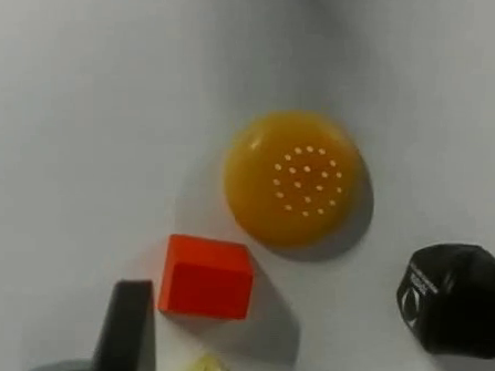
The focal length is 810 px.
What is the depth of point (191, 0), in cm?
39.3
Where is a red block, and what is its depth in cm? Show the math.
Position in the image: (209, 275)
Endpoints: (164, 272), (251, 284)
Apparent size = √((251 - 164)² + (284 - 272)²) = 88 px
Physical size ≈ 4.1 cm
Distance = focal length × physical size / apparent size = 810 × 4.1 / 88 = 37.7 cm
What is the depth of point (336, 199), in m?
0.401
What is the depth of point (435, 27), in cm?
41.1
